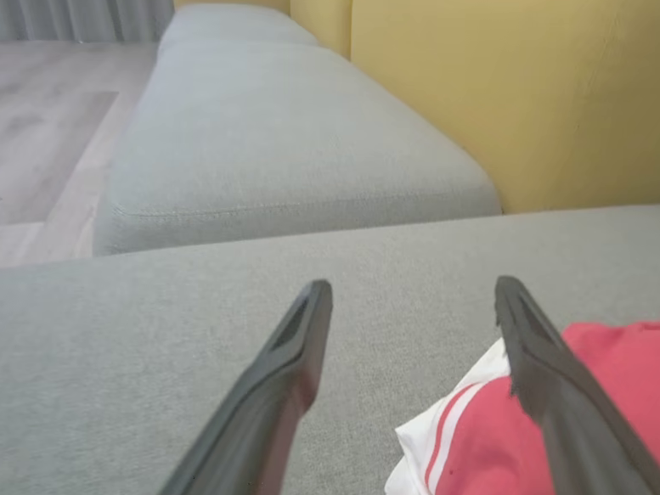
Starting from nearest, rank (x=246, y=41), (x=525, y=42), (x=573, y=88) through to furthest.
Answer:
(x=573, y=88)
(x=525, y=42)
(x=246, y=41)

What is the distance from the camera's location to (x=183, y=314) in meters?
0.307

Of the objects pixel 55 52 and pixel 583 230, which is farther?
pixel 55 52

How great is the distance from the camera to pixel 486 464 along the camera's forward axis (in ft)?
0.527

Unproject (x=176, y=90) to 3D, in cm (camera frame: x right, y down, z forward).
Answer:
(-28.9, -30.1, 86.1)

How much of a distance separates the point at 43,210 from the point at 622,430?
4.626ft

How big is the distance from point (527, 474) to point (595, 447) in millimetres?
117

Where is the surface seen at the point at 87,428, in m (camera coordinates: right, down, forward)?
(-0.123, 0.093, 0.232)

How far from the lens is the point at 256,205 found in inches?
21.16

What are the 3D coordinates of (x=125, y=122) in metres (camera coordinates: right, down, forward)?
(-0.801, -0.496, 1.815)

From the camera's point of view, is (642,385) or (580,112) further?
(580,112)

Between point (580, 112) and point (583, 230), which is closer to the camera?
point (583, 230)

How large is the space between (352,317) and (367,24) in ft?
4.067

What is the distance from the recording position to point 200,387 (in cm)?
25.0

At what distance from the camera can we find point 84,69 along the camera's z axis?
2.555m

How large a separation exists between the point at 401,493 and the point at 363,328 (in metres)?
0.114

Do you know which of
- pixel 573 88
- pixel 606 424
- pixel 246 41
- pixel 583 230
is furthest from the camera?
pixel 246 41

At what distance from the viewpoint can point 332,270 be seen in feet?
1.146

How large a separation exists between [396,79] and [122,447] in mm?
1063

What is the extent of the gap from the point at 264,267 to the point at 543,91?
486mm

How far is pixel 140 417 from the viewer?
23.6 centimetres

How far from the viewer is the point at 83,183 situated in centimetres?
136.2

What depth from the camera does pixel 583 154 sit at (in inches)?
21.69
